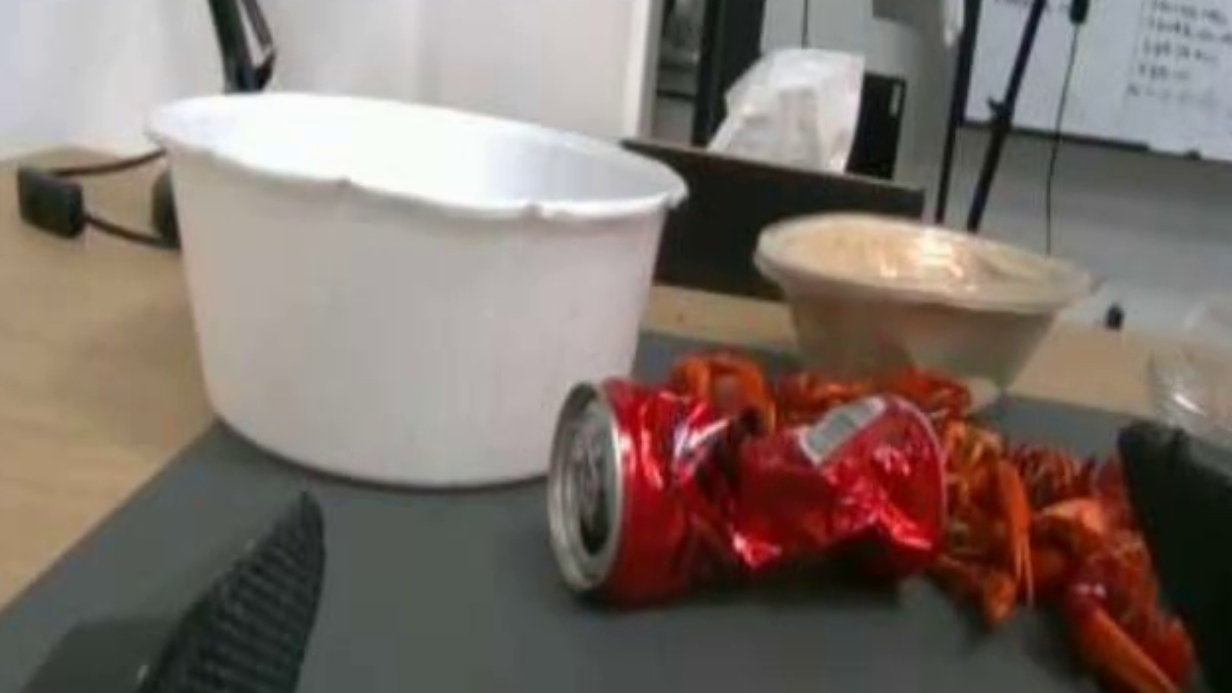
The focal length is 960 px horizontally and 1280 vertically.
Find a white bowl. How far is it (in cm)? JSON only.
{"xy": [409, 281], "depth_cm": 32.8}
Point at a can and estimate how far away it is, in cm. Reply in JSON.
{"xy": [747, 486], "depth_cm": 31.4}
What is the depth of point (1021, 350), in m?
0.49
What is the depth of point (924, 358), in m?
0.47
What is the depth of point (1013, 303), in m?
0.46
